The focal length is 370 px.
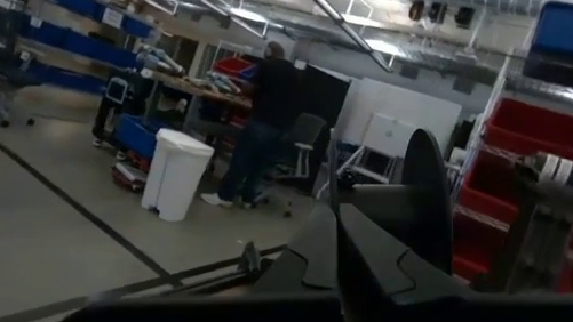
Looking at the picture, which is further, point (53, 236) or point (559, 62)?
point (53, 236)

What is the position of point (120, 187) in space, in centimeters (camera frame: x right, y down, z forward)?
(-133.1, 21.7, 306.7)

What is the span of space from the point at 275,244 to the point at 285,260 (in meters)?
2.998

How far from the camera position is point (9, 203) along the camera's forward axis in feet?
7.313

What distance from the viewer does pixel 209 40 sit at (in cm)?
524.3

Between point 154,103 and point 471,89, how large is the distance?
141.30 inches

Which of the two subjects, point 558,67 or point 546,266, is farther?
point 558,67

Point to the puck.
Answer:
(423,214)

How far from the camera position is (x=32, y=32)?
3830 millimetres

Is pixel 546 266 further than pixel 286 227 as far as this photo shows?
No

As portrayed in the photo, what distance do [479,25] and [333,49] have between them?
1.858 metres

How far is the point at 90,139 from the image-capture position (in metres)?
4.081

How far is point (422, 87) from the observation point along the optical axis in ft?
14.912

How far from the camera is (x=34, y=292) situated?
1593 mm

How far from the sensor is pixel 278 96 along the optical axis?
10.947 ft

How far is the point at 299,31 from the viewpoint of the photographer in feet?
16.737

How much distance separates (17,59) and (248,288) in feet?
13.603

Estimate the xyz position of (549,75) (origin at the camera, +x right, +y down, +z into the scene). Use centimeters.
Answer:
(133.7, -43.3, 178.7)
